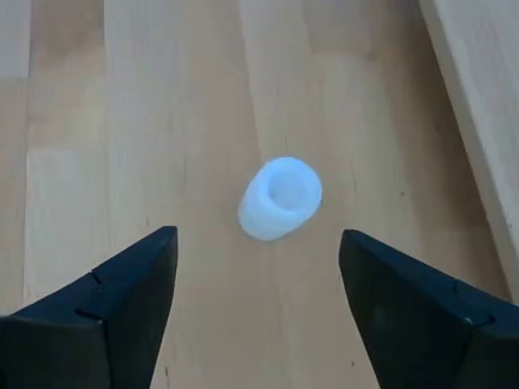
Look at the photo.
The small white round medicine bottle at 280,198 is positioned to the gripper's right.
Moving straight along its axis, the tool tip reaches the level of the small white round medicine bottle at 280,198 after 6.3 centimetres.
